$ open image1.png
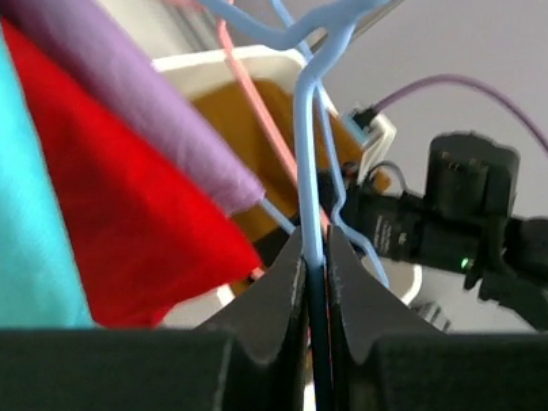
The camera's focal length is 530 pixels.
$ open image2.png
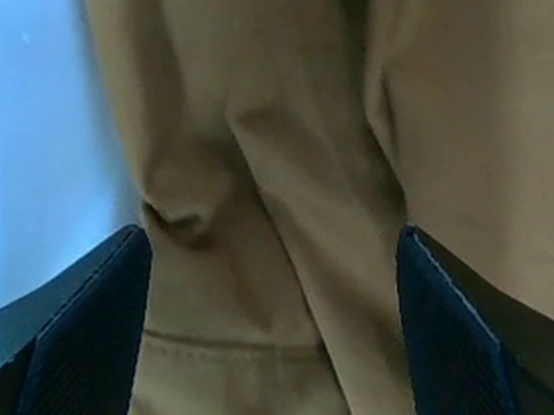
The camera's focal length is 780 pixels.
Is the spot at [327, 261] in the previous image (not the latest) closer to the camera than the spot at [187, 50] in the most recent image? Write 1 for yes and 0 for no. 1
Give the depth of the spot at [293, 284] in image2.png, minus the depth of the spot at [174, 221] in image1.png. -0.127 meters
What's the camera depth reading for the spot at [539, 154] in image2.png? 0.166 meters
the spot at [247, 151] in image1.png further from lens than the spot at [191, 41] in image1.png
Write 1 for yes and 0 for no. 0
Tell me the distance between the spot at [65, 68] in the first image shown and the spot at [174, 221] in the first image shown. 0.117 meters
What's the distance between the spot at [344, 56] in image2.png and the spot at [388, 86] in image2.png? 0.011 meters
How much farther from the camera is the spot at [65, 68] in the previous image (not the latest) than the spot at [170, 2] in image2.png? 0.175 meters
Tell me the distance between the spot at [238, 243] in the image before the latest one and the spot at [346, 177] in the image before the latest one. 0.167 meters
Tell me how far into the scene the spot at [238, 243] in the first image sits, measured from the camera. 0.319 meters
